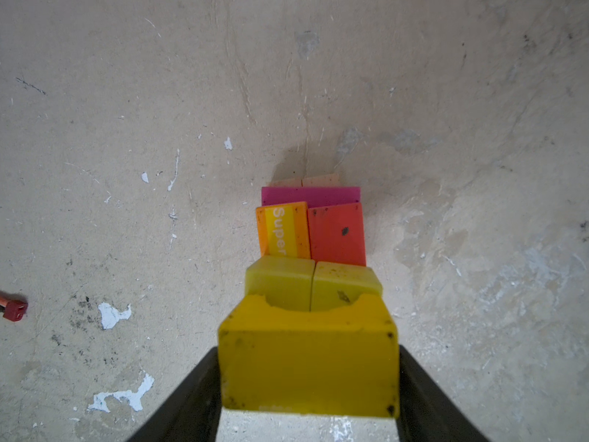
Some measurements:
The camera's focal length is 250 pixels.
Treating the picture as a map oriented with south at the top, which is further south: the magenta block seen at column 321, row 197 or the yellow block seen at column 341, row 281? Answer in JSON.

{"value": "the magenta block"}

If your eyes travel up the frame, which of the yellow block seen at column 341, row 281 or the magenta block seen at column 321, row 197 is the final one they meet? Answer in JSON.

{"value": "the magenta block"}

